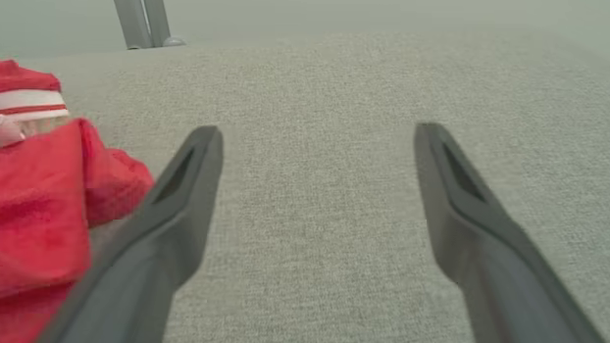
[request] Tell me how far into the scene the point at (363, 300) sits, measured from the camera. Measure in cm. No need to be exact. Leave out the unit.
[reply] 22
[request] checking depth order, the point at (452, 239) or the point at (76, 187) nearer the camera?
[reply] point at (452, 239)
[request] Checking: how far is the point at (338, 58) from my camera right now? Measure in cm. No need to be exact. Leave out the unit.
[reply] 41
[request] Is distance camera to the point at (497, 87) smaller than 20 centimetres? Answer yes or no.
[reply] no
[request] Find the distance between the point at (65, 264) and the camera. Measure in cm. No need to be exact. Leave out the unit.
[reply] 20
[request] What's the camera's distance to the point at (382, 274)? Measure in cm. No need to be exact. Leave out the unit.
[reply] 23
